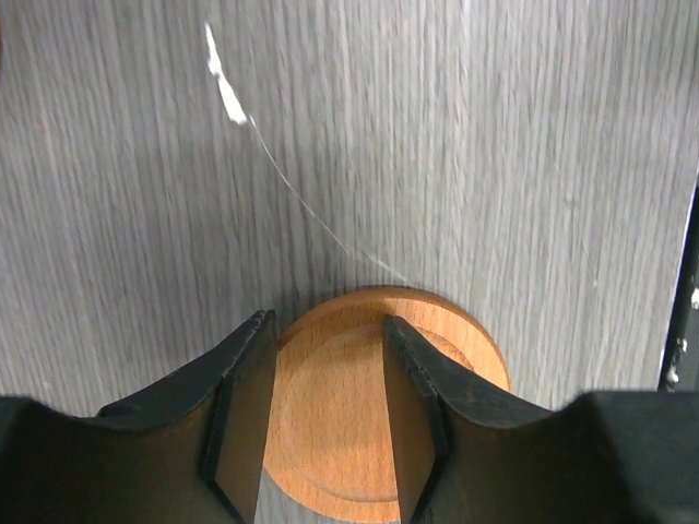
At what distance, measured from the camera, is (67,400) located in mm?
153

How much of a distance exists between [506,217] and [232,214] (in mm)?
87

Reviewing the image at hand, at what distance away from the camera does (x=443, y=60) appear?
0.456ft

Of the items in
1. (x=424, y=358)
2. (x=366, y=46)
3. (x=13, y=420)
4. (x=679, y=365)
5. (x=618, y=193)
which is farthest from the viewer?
(x=679, y=365)

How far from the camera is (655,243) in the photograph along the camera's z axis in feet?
0.54

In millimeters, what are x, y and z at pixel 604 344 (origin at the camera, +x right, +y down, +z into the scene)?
(92, 30, 172)

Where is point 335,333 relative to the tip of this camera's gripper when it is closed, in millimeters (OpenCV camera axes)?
(3, 4, 0)

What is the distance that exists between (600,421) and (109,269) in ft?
0.47

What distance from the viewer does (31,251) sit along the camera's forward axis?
0.14m

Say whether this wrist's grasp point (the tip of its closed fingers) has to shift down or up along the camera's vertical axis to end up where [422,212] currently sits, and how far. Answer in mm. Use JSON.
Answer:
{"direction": "up", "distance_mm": 35}

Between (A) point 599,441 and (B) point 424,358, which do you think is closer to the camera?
(A) point 599,441

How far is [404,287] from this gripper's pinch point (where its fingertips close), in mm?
28

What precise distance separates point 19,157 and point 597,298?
0.624 ft

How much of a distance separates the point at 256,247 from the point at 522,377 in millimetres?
106

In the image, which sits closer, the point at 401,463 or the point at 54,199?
the point at 401,463

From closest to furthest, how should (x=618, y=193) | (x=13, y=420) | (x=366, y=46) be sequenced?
1. (x=13, y=420)
2. (x=366, y=46)
3. (x=618, y=193)

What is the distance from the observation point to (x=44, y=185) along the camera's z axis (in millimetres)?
135

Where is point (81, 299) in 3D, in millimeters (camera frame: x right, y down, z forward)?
(-84, 12, 145)

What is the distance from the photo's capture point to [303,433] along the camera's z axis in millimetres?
157

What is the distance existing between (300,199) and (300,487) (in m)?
0.10

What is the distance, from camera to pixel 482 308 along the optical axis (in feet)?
0.53

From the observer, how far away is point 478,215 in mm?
153

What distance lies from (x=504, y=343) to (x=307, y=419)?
73 millimetres

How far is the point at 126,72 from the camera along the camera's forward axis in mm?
129

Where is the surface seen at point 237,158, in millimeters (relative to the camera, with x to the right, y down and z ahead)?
(-33, -31, 139)

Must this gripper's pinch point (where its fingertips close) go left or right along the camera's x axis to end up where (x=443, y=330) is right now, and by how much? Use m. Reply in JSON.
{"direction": "right", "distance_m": 0.038}
